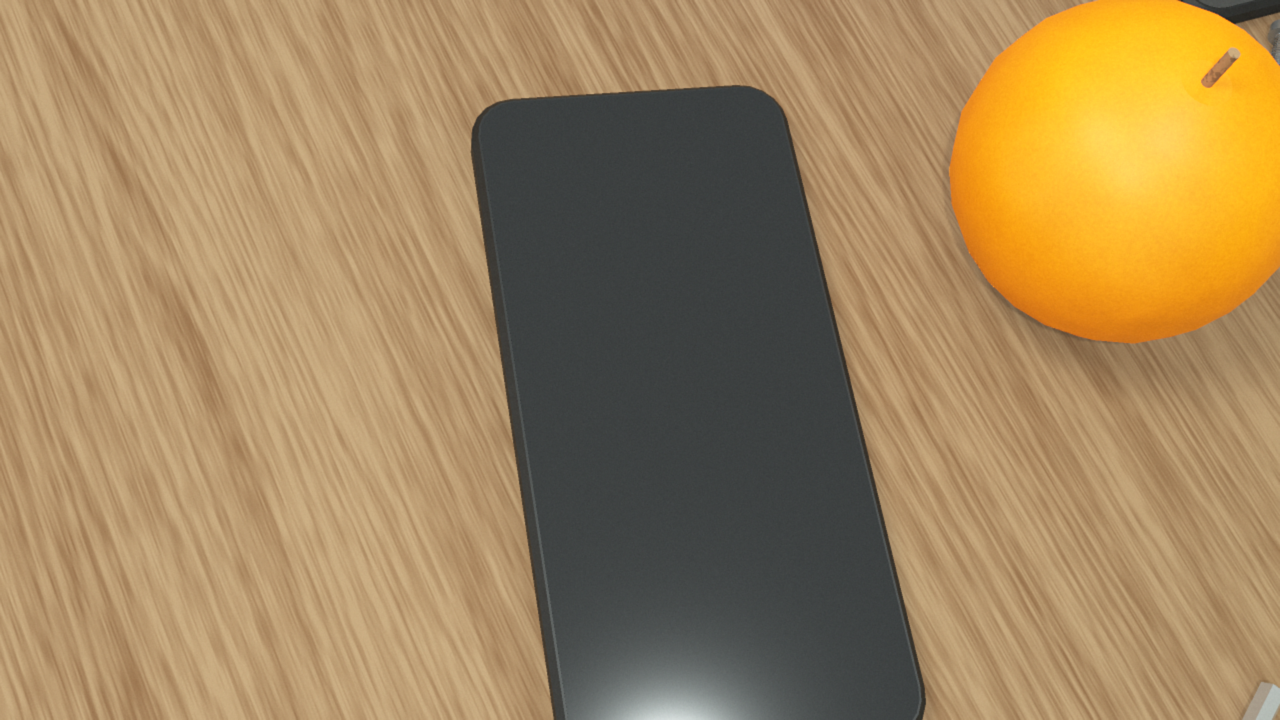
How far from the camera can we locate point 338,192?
32.0 centimetres

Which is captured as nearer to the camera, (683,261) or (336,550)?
(336,550)

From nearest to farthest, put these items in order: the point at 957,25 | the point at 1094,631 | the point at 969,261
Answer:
1. the point at 1094,631
2. the point at 969,261
3. the point at 957,25

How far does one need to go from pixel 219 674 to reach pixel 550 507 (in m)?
0.07

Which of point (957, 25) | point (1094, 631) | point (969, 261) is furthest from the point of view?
point (957, 25)

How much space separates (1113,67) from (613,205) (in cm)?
11.0

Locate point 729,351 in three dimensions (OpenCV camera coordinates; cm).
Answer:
(2.0, -0.2, 31.1)

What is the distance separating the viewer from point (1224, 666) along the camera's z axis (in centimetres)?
30.9

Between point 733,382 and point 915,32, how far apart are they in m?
0.12

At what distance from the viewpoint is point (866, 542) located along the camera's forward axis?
298mm

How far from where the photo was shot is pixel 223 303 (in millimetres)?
306

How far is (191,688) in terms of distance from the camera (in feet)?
0.90

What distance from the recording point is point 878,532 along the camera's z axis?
30.0 cm

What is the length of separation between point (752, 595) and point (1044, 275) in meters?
0.09

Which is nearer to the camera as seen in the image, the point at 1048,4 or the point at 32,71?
the point at 32,71

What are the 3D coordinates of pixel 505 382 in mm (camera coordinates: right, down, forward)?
(-29, 5, 305)

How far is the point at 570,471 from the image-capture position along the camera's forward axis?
294mm

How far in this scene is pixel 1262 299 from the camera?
0.35m

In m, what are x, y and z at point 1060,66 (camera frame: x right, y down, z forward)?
(0.086, -0.060, 0.289)

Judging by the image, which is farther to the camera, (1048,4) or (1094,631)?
(1048,4)

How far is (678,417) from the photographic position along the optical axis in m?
0.30

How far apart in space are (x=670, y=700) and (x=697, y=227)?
0.11 meters
